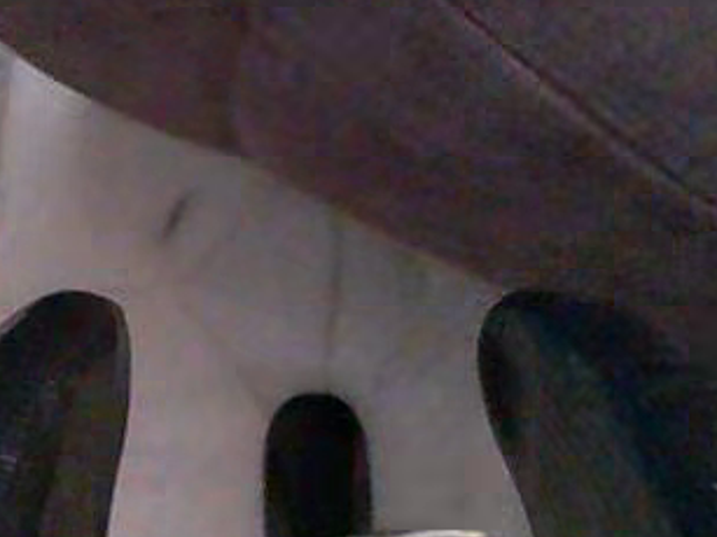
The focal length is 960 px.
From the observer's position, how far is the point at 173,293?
65.2 cm

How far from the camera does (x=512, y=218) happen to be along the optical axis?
0.915 ft

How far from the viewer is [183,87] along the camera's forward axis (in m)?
0.307

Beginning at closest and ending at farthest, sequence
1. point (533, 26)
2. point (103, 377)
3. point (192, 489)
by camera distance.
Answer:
point (103, 377) → point (533, 26) → point (192, 489)

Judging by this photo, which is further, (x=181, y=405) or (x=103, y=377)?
(x=181, y=405)

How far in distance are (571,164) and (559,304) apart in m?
0.160

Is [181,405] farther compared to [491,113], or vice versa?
[181,405]

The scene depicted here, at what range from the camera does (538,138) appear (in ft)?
0.801

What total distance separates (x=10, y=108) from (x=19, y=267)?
11.5 centimetres

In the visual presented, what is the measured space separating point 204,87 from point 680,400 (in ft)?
0.796

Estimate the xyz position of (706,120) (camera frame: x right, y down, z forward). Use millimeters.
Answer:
(80, -35, 231)

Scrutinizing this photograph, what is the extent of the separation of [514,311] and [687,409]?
0.027 metres

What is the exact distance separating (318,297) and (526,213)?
1.302 ft

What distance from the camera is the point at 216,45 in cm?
26.5

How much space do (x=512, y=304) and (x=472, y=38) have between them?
0.144 meters

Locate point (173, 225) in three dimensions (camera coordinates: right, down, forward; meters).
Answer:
(-0.130, -0.030, 0.656)

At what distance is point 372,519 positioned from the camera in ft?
2.127

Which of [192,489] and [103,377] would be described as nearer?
[103,377]

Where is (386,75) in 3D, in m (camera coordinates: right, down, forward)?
(0.007, -0.049, 0.244)

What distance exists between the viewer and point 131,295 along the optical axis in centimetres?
64.8

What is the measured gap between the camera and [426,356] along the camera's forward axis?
665 mm

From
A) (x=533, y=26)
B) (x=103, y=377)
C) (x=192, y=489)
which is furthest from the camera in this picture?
(x=192, y=489)

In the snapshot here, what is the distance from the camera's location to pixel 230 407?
64.7 cm
